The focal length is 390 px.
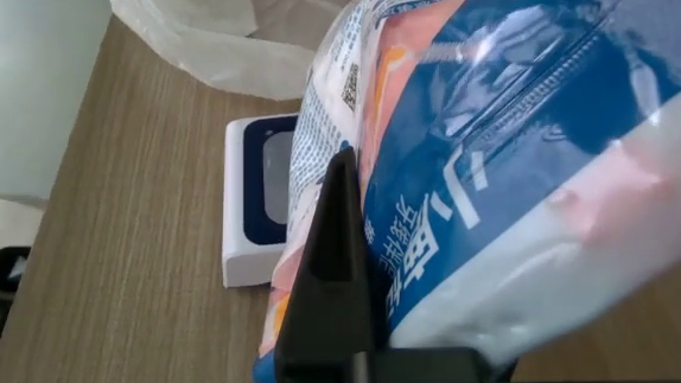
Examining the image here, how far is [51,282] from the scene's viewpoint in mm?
239

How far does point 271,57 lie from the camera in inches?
11.21

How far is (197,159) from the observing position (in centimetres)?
30.0

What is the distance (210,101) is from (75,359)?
0.209 meters

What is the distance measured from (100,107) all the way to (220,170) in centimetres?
11.4

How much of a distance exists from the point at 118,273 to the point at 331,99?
203 mm

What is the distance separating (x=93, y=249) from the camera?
254 mm

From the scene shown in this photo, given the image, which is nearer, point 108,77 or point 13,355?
point 13,355

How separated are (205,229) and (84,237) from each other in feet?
0.258

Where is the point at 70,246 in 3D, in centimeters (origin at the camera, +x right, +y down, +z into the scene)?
(-17.9, 3.6, 25.2)

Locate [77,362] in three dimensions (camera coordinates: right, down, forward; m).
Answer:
(-0.152, 0.099, 0.221)

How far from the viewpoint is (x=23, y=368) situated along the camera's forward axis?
0.703ft

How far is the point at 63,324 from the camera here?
0.229 m

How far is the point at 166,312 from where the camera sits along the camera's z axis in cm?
24.2

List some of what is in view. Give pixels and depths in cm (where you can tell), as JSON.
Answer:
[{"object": "pouch", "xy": [513, 152]}, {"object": "scanner", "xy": [252, 199], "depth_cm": 24.0}]

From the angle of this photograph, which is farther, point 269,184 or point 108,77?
point 108,77

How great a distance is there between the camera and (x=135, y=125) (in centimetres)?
30.4
